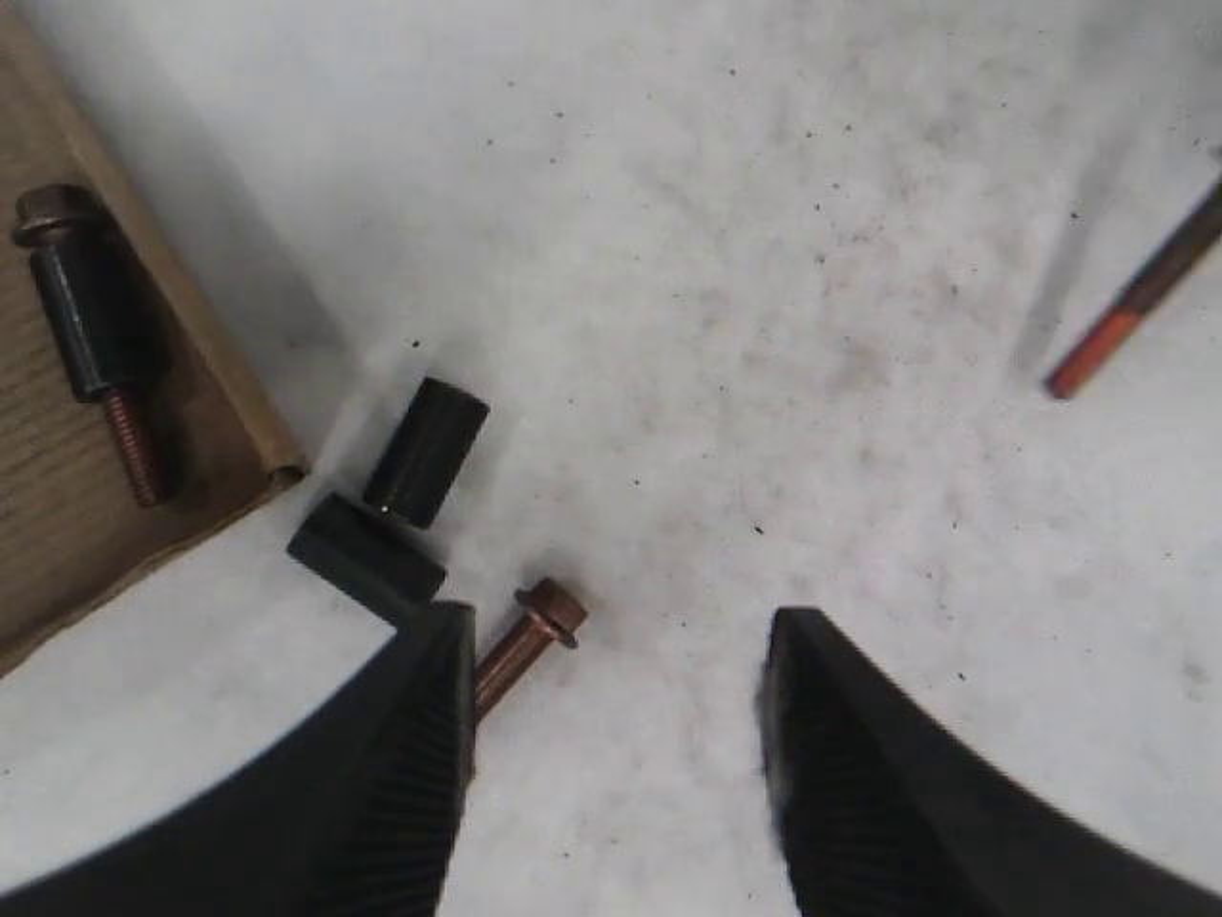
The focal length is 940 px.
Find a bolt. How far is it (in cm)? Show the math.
Pixel: (83, 277)
Opposite edges: (45, 187), (167, 498)
Size in the image = √((167 - 45)² + (498 - 187)²) = 334 px
Actual size ≈ 7.2 cm
Distance = focal length · actual size / size in the image = 940 · 7.2 / 334 = 20.3 cm
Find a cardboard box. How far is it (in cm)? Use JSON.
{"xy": [79, 543], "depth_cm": 21.8}
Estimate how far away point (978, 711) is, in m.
0.260
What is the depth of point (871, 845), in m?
0.082
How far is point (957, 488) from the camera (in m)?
0.263
